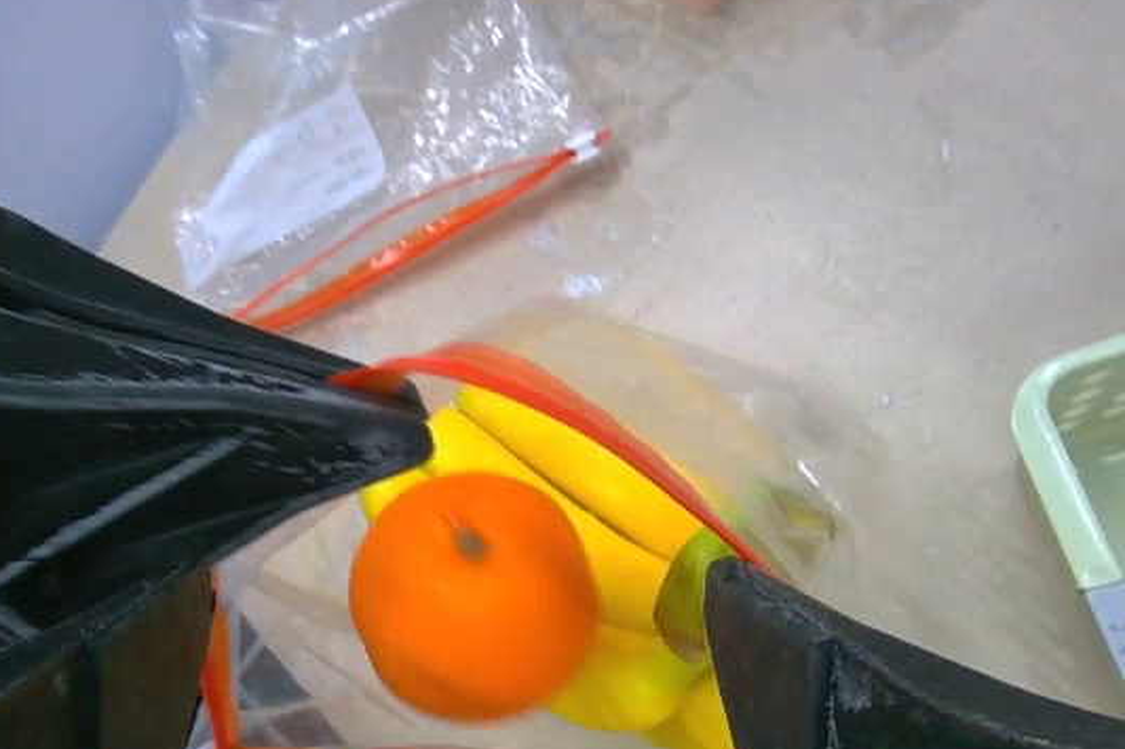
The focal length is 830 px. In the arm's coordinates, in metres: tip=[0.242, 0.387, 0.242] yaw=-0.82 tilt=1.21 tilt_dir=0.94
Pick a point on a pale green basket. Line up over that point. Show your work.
Pale green basket: pixel (1071, 404)
Where the gripper would land: (705, 655)
Gap right in the image ≈ 0.130 m
Gap up in the image ≈ 0.069 m
Image right, in the arm's axes = (cos(yaw), sin(yaw)) = (cos(-0.82), sin(-0.82)) = (0.682, -0.731)
Image up, in the arm's axes = (-sin(yaw), cos(yaw)) = (0.731, 0.682)
Move = gap right * image right + gap up * image up = 0.130 * (0.682, -0.731) + 0.069 * (0.731, 0.682) = (0.139, -0.048) m
Target = tip + move = (0.242, 0.387) + (0.139, -0.048) = (0.381, 0.339) m
Distance to move = sqrt(0.139^2 + (-0.048)^2) = 0.147 m
Lined up before moving (within 0.02 m)? 0.147 >= 0.02, so no
